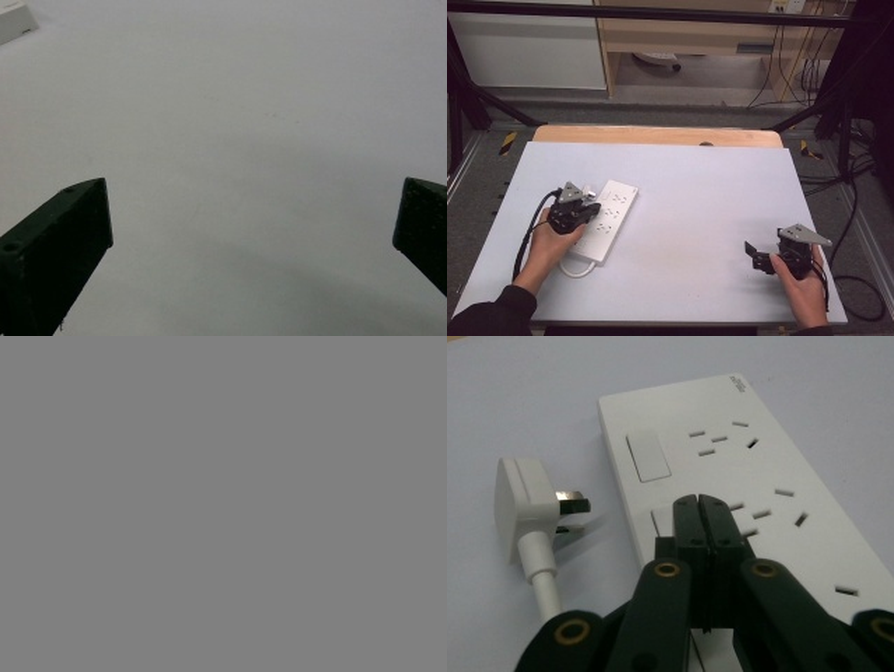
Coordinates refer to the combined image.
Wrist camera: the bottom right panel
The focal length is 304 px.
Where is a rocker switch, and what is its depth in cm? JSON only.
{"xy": [647, 457], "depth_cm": 13.8}
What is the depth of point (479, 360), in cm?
22.3
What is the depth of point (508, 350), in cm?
23.0
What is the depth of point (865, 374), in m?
0.217
